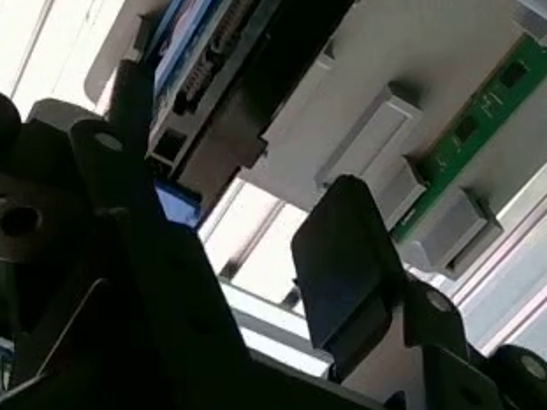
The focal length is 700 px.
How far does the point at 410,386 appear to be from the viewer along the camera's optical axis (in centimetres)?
9.9

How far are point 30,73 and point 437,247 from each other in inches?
8.23

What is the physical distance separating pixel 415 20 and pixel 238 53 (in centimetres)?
17.0

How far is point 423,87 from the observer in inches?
12.55

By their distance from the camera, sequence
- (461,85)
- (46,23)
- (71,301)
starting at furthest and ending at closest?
(461,85) → (46,23) → (71,301)

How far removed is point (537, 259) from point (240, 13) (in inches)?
11.18

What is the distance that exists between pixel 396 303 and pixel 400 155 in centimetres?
22.1

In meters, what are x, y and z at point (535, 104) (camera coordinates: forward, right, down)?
(0.329, 0.117, -0.045)

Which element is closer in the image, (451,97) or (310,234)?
(310,234)

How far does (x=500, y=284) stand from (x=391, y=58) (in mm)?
150

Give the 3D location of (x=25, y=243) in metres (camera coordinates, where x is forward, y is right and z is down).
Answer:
(0.102, -0.038, 0.006)

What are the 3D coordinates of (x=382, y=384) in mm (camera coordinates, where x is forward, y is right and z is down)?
(109, 16, 27)

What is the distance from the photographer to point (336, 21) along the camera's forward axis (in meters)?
0.149

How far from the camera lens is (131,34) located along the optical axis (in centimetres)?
29.6

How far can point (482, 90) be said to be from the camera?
1.048ft

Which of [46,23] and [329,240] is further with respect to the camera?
[46,23]

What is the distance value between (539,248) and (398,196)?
0.327 feet

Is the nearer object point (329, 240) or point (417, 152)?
point (329, 240)

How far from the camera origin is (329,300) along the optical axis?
0.140 metres

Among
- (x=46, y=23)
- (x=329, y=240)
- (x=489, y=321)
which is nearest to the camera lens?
(x=329, y=240)

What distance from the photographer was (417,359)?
10.2 centimetres

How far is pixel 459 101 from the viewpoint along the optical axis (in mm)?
324

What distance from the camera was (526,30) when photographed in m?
0.298
